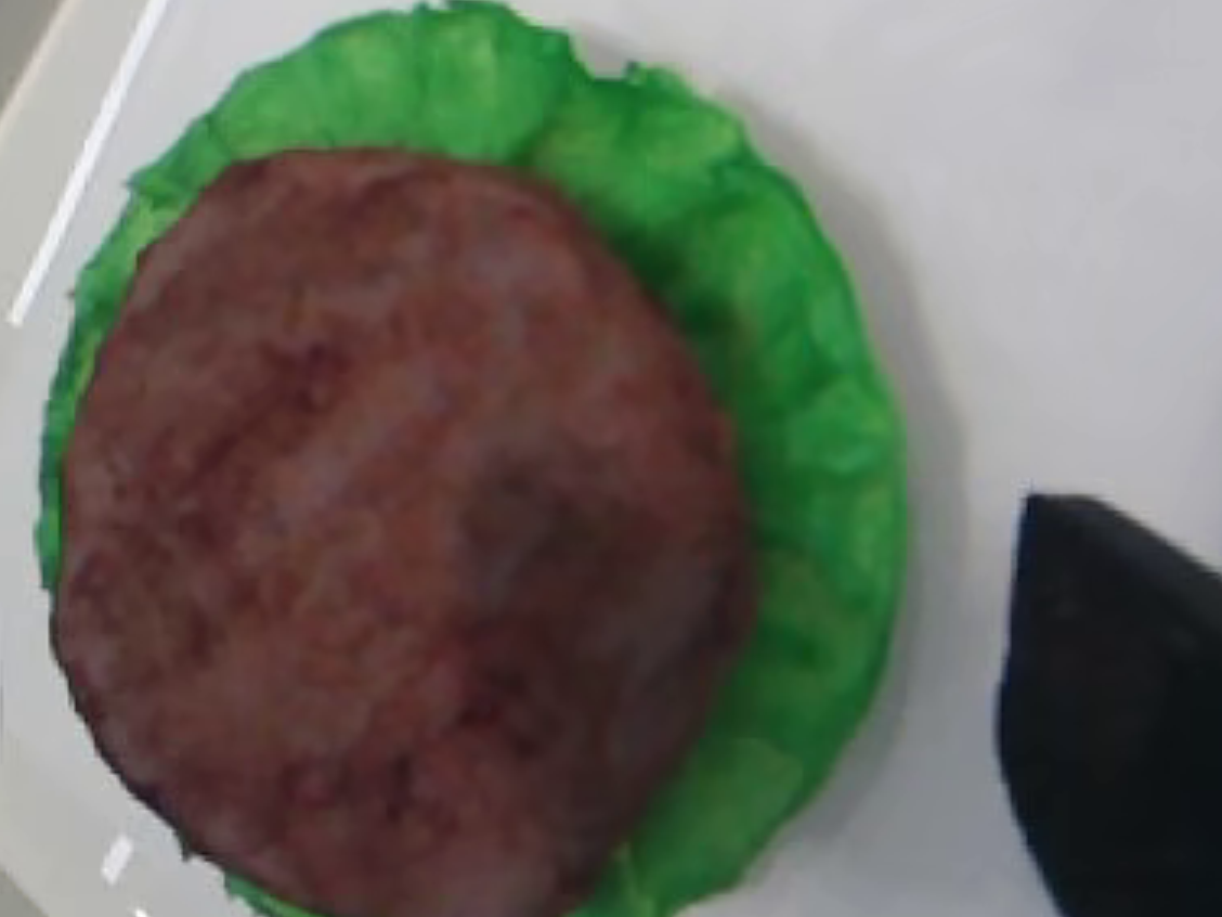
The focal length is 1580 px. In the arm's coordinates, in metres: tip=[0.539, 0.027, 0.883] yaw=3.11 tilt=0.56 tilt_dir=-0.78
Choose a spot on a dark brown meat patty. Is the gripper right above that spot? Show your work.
Dark brown meat patty: pixel (407, 596)
Spot straight below the gripper: (690, 505)
Error right in the picture ≈ -0.028 m
Error up in the picture ≈ -0.010 m
Picture right, in the arm's axes = (cos(yaw), sin(yaw)) = (cos(3.11), sin(3.11)) = (-1.000, 0.032)
Picture up, in the arm's axes = (-sin(yaw), cos(yaw)) = (-0.032, -1.000)
Move = error right · picture right + error up · picture up = -0.028 · (-1.000, 0.032) + (-0.010) · (-0.032, -1.000) = (0.028, 0.009) m
Target = tip + move = (0.539, 0.027) + (0.028, 0.009) = (0.567, 0.036) m
Distance to move = √(0.028² + 0.009²) = 0.029 m
Lined up (within 0.02 m)? 0.029 ≥ 0.02, so no
